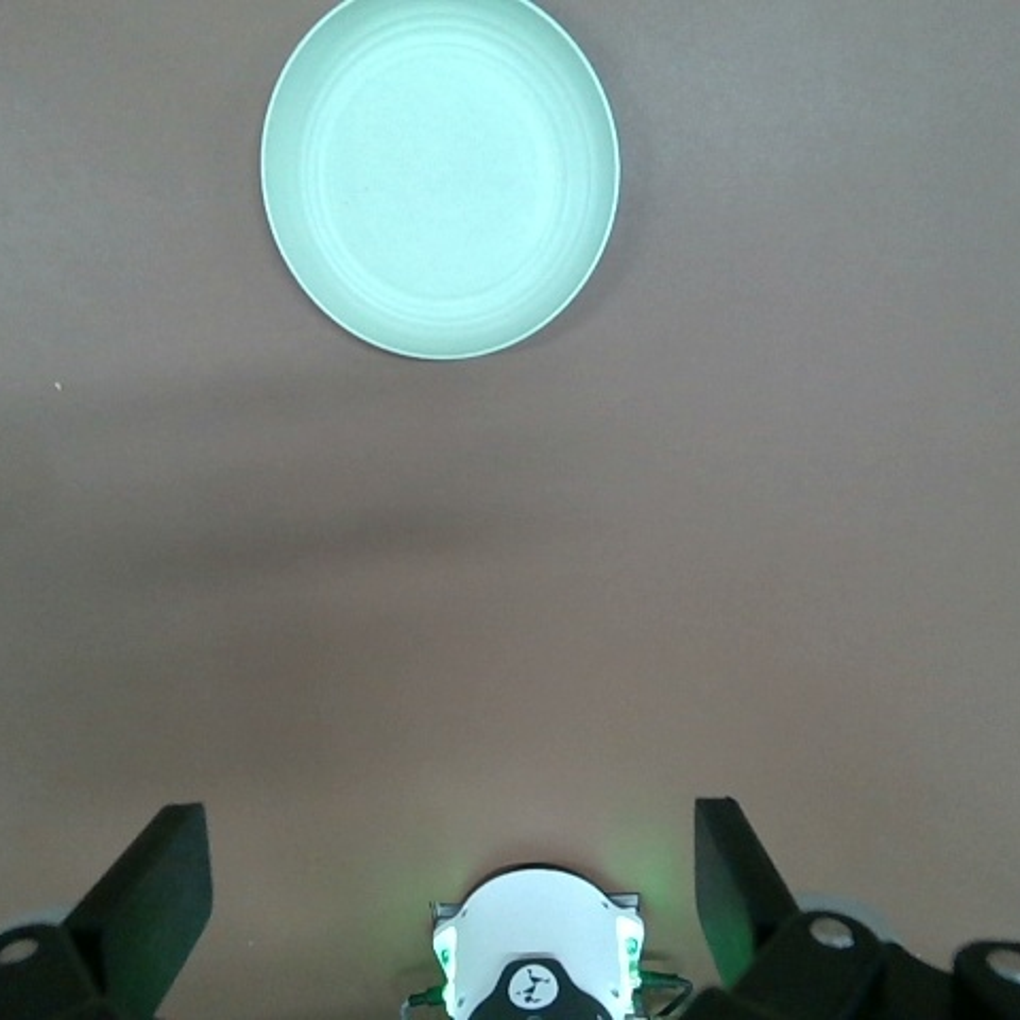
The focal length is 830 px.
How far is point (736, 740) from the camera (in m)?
0.67
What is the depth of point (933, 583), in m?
0.62
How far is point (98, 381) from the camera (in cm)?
58.1
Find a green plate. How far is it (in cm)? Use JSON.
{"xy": [443, 149], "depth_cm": 52.2}
